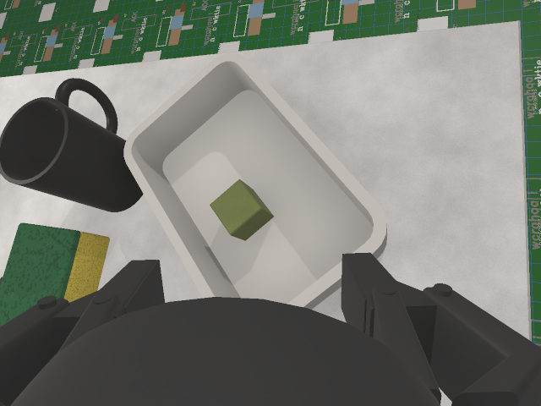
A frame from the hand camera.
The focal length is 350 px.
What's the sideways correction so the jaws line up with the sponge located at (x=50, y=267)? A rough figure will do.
Left by 178 mm
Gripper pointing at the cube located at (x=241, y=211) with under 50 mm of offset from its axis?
Yes
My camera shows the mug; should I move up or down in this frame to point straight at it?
Up
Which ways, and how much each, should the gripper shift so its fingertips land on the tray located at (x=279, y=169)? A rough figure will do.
Right by 15 mm, up by 10 mm and forward by 173 mm
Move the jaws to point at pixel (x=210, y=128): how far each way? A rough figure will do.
Left by 48 mm and up by 40 mm
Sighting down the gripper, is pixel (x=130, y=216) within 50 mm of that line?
No
